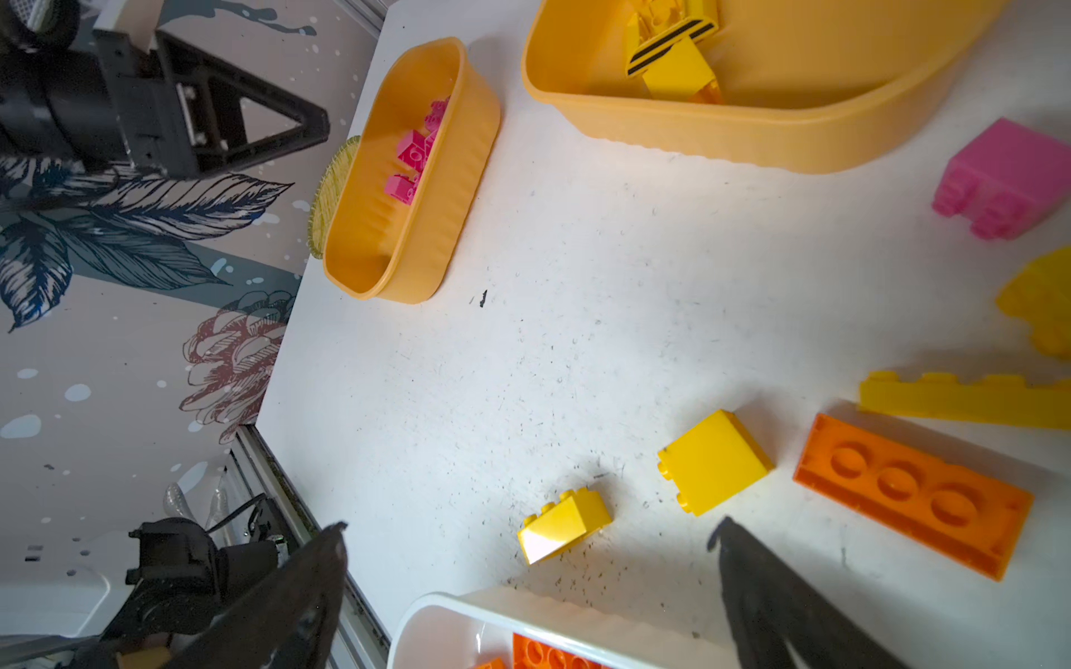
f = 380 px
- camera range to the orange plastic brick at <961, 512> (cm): 14.1
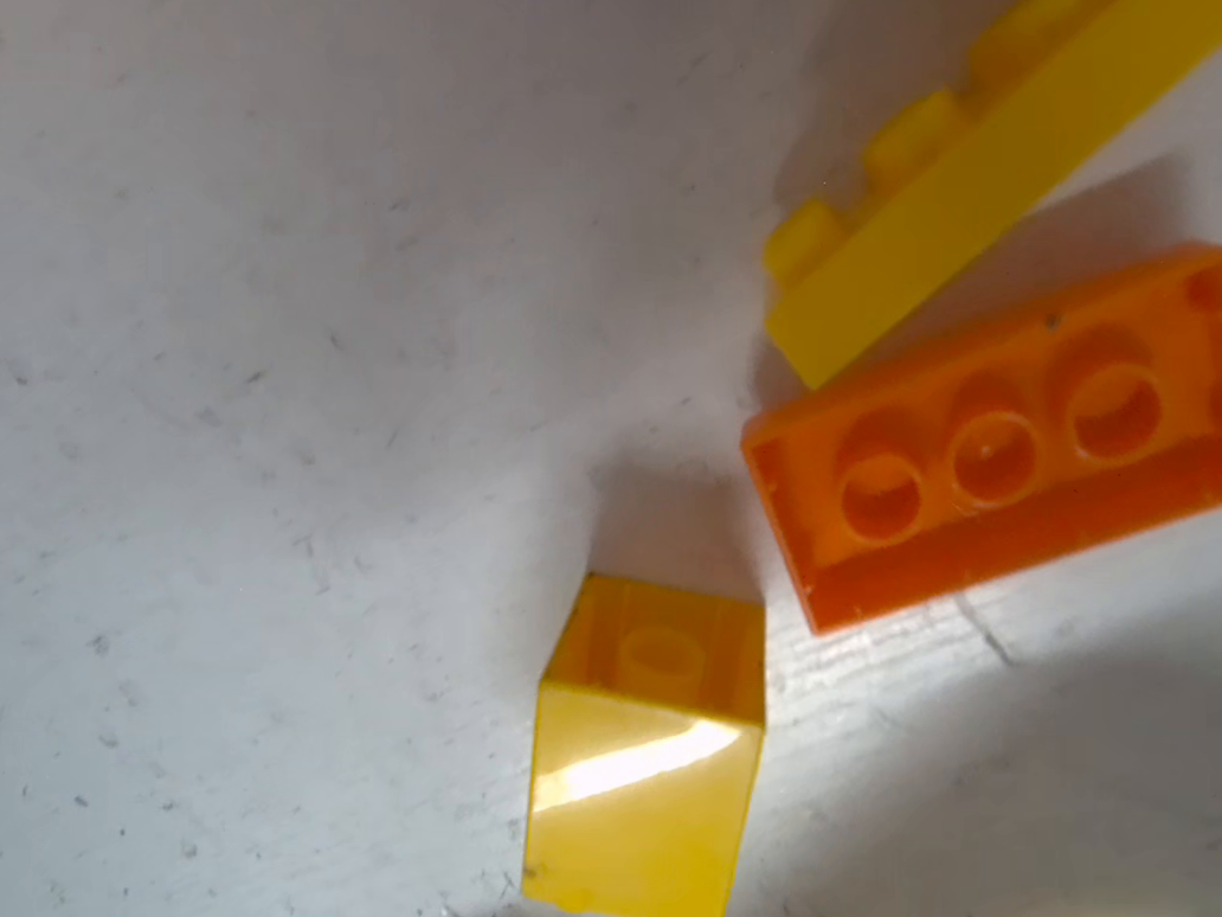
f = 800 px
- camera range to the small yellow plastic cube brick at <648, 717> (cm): 11.0
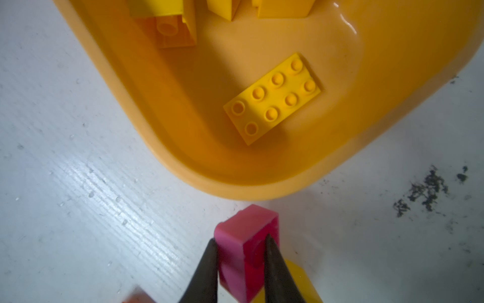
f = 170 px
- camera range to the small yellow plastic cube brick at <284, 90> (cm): 12.1
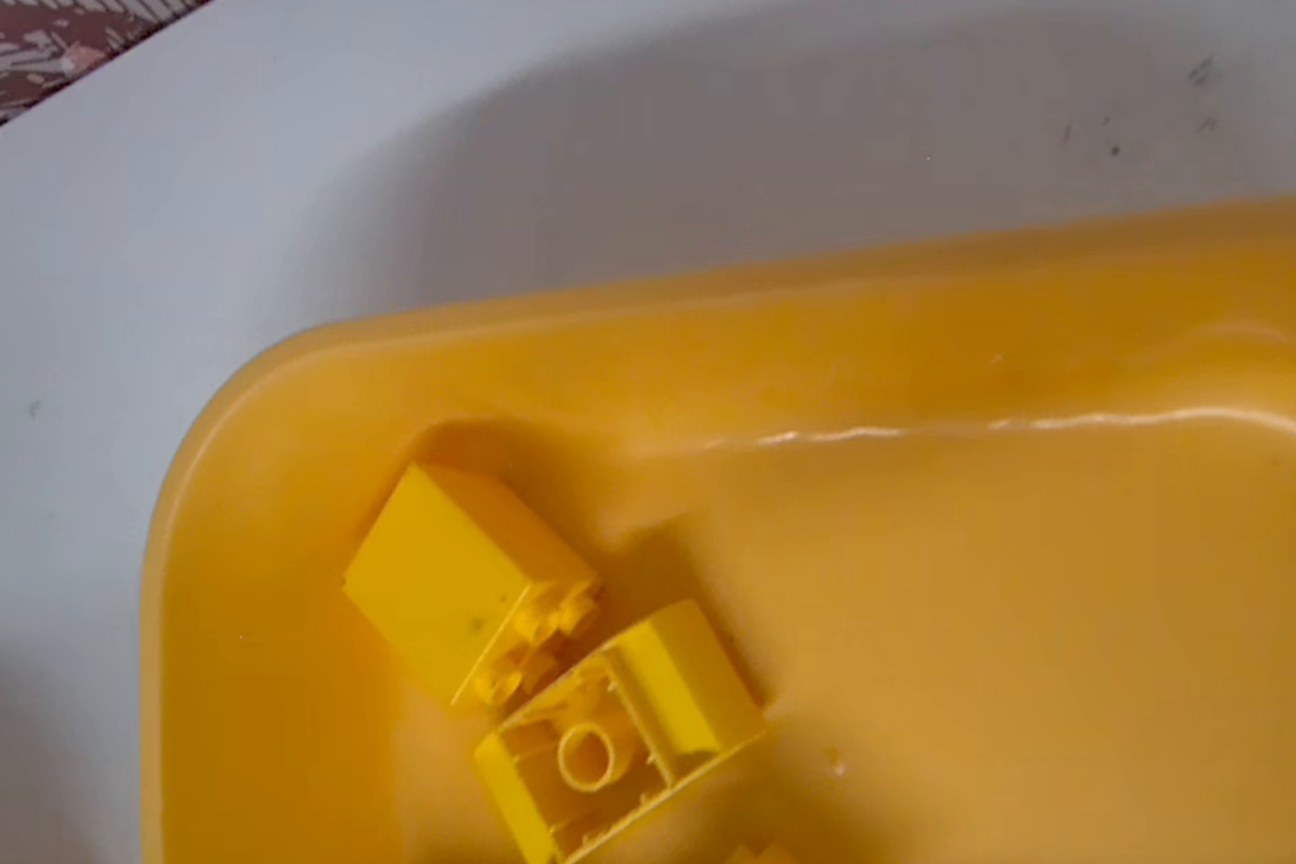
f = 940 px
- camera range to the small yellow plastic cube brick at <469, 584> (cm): 19.4
